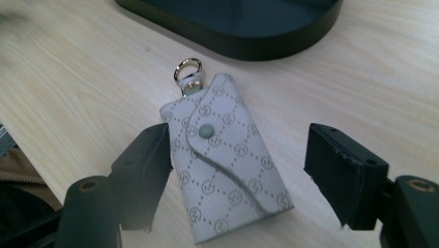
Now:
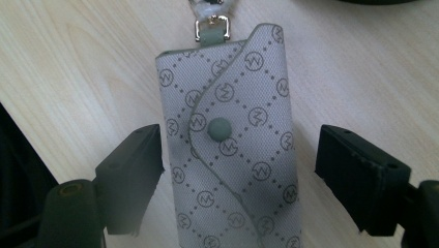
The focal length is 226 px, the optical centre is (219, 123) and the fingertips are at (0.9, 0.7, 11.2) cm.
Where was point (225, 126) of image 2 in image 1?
[210, 128]
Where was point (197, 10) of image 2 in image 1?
[181, 83]
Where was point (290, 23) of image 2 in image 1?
[238, 78]
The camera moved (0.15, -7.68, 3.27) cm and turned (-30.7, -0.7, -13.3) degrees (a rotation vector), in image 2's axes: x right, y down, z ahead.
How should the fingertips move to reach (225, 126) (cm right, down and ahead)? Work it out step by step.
Same point in image 1: (210, 128)
Lens distortion: small
With the camera's turn undone = (210, 128) rotated by (30.7, 0.7, 13.3) degrees = (226, -6)
Parallax in y = -6 − 126 = -132 px
Pixels from centre = -6 − 123 = -129 px
Depth = (focal length × move down − pixels from centre × move ahead) ÷ parallax = (226 × (-7.68) − (-129) × 3.27) ÷ (-132) = (-1735.68 − (-421.83)) ÷ (-132) = -1313.85 ÷ (-132) = 10.0 cm
Right of the camera = (x − centre x) × depth ÷ focal length = (225 − 219) × 10.0 ÷ 226 = 0.3 cm
Down from the camera = (y − centre y) × depth ÷ focal length = (126 − 123) × 10.0 ÷ 226 = 0.1 cm
From the fingertips = (right, down, depth) − fingertips = (0.3, 0.1, 10.0) − (0.9, 0.7, 11.2) = (-0.6, -0.6, -1.2) cm
Between the fingers? yes
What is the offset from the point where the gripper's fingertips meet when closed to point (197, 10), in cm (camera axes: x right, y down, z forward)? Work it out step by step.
Same point in image 1: (181, 83)
Lens distortion: small
With the camera's turn undone = (181, 83) rotated by (30.7, 0.7, 13.3) degrees = (203, -81)
Parallax in y = -81 − 10 = -91 px
Pixels from centre = -81 − 123 = -204 px
Depth = (focal length × move down − pixels from centre × move ahead) ÷ parallax = (226 × (-7.68) − (-204) × 3.27) ÷ (-91) = (-1735.68 − (-667.08)) ÷ (-91) = -1068.6 ÷ (-91) = 11.7 cm
Right of the camera = (x − centre x) × depth ÷ focal length = (197 − 219) × 11.7 ÷ 226 = -1.1 cm
Down from the camera = (y − centre y) × depth ÷ focal length = (10 − 123) × 11.7 ÷ 226 = -5.8 cm
From the fingertips = (right, down, depth) − fingertips = (-1.1, -5.8, 11.7) − (0.9, 0.7, 11.2) = (-2.0, -6.5, 0.5) cm
Between the fingers? no
